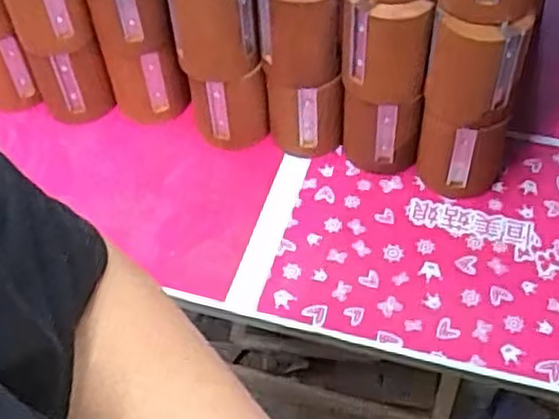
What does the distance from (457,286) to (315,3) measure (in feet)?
0.923

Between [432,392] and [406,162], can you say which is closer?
[406,162]

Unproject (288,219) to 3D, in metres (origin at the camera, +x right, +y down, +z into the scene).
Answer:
(0.009, 0.010, 0.733)

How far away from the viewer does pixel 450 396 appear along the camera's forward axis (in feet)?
3.325

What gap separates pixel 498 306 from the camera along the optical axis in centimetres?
66.0

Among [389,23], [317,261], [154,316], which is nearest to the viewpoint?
[154,316]

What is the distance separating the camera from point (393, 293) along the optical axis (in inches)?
26.38

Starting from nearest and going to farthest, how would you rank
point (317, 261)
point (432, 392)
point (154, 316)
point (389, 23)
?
point (154, 316) < point (389, 23) < point (317, 261) < point (432, 392)

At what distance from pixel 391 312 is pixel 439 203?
0.449ft

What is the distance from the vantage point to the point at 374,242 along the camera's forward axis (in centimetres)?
70.6

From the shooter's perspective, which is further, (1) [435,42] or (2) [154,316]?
(1) [435,42]

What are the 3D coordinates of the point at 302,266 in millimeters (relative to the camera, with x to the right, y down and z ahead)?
(21, 52, 693)

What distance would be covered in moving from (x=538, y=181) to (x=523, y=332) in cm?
17.8

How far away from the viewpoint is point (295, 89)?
0.698m

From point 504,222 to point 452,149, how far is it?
88mm

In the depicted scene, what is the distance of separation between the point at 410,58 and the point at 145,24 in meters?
0.252

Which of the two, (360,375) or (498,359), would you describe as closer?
(498,359)

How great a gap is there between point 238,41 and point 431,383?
57.2 centimetres

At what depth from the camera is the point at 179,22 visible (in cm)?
67.3

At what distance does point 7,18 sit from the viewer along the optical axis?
0.727 m

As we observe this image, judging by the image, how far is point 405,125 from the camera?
71.6cm

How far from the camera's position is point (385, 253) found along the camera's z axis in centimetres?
69.8

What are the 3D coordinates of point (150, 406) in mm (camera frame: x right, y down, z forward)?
(-43, 66, 258)
